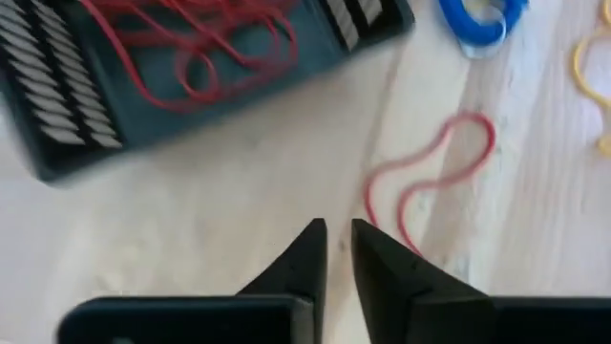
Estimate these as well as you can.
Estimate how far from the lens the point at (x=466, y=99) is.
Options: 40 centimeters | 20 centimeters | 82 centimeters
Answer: 20 centimeters
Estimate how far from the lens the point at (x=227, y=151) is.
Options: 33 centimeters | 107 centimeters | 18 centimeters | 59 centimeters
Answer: 18 centimeters
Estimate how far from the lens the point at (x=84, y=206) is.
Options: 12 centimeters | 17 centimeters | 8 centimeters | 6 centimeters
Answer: 17 centimeters
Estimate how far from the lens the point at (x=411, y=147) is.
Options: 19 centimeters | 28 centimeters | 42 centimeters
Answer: 19 centimeters
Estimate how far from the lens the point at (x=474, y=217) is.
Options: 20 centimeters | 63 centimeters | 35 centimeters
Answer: 20 centimeters
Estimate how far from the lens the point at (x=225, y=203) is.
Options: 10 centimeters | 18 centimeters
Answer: 18 centimeters
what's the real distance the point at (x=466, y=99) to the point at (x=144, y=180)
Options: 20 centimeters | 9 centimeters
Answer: 20 centimeters
